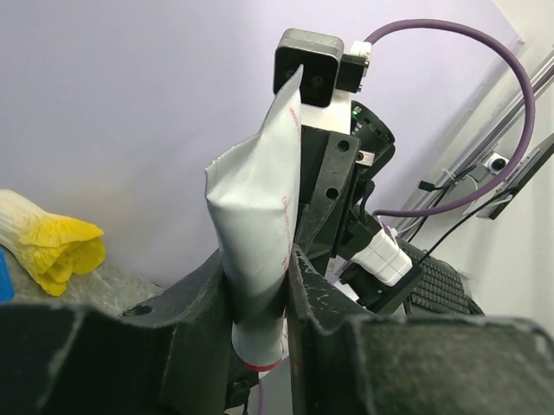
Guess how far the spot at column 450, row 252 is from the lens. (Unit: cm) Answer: 95.1 cm, roughly.
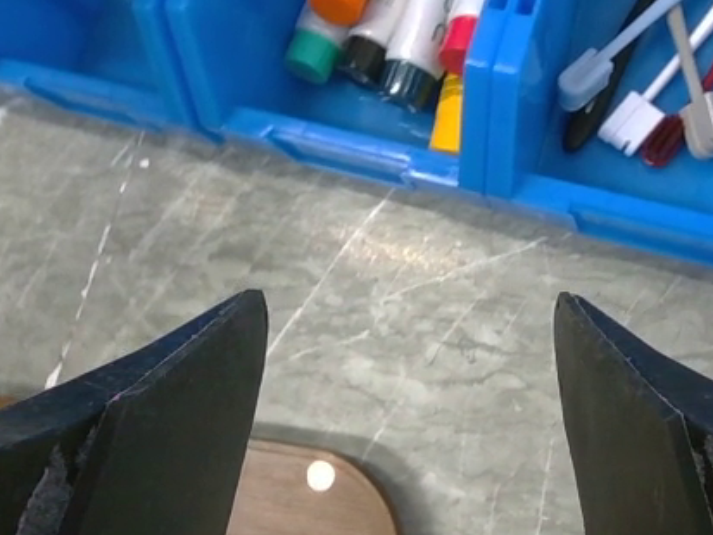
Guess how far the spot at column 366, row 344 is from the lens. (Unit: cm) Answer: 36.7 cm, roughly.
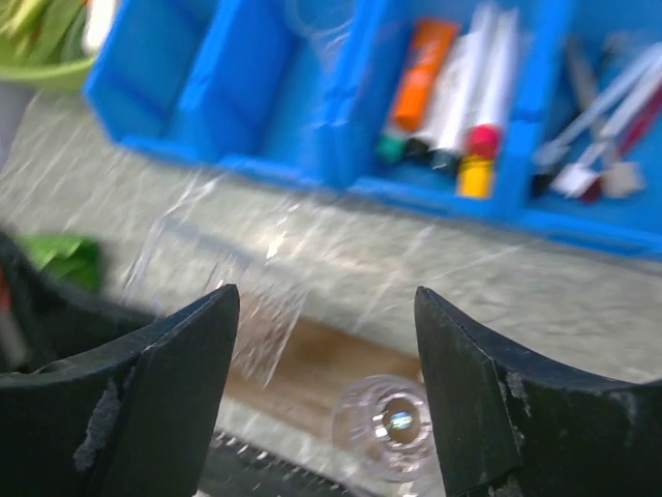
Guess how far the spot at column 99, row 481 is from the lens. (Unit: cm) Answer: 7.1 cm, roughly.
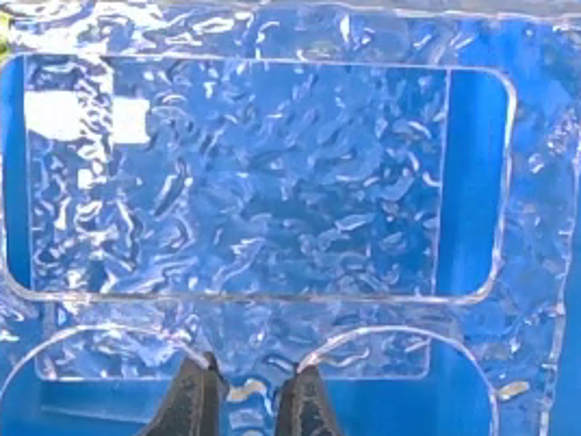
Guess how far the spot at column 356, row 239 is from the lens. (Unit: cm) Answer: 13.6 cm, roughly.
